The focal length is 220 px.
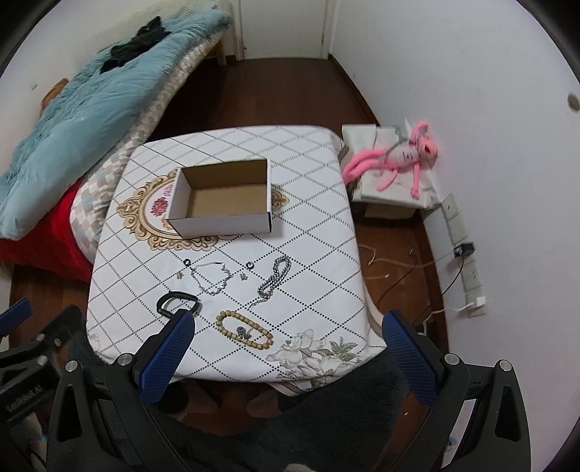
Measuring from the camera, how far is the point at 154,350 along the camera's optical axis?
2.78 inches

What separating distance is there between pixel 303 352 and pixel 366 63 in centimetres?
162.3

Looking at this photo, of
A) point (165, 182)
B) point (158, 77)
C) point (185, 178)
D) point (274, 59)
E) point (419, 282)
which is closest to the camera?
point (185, 178)

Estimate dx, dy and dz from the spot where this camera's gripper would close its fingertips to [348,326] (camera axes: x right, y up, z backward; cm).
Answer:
(9.8, -9.4, -21.4)

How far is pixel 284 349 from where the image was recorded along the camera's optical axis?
1.079 feet

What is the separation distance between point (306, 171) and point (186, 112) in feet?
4.375

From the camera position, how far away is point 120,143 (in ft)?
1.633

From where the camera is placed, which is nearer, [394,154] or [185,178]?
[185,178]

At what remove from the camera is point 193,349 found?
0.320 metres

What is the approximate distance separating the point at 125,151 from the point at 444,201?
1.112 m

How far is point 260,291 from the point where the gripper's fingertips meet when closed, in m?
0.241

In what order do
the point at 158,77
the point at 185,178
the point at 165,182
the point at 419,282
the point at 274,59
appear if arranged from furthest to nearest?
1. the point at 274,59
2. the point at 419,282
3. the point at 158,77
4. the point at 165,182
5. the point at 185,178

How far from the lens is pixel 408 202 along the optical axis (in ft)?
2.440

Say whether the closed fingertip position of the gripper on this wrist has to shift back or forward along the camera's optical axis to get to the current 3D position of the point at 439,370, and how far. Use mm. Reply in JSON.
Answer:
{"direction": "back", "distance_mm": 71}

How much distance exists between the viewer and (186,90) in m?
1.386

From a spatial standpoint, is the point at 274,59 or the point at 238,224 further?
the point at 274,59

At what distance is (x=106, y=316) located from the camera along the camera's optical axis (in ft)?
1.064

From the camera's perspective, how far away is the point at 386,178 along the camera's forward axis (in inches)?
31.41

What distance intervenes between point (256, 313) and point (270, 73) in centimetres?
196.6

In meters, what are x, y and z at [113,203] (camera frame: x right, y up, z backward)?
(-0.439, 0.109, -0.427)

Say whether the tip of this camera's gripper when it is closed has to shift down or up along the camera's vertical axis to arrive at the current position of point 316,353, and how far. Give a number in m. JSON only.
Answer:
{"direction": "down", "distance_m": 0.134}

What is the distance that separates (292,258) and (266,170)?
0.175m

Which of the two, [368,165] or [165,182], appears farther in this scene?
[368,165]

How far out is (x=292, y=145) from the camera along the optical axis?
49.9 centimetres

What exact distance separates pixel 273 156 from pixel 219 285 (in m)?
0.307

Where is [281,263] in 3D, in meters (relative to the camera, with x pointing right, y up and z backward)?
(-0.013, -0.029, -0.385)

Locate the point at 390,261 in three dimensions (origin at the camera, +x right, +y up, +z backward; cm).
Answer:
(42.1, -6.1, -85.7)
